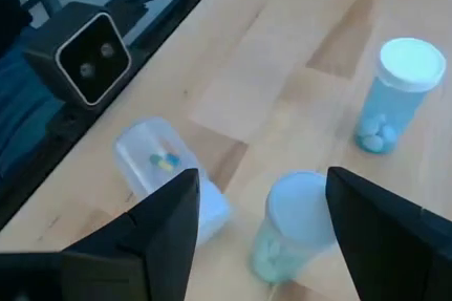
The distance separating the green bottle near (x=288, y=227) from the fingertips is 1.5 cm.
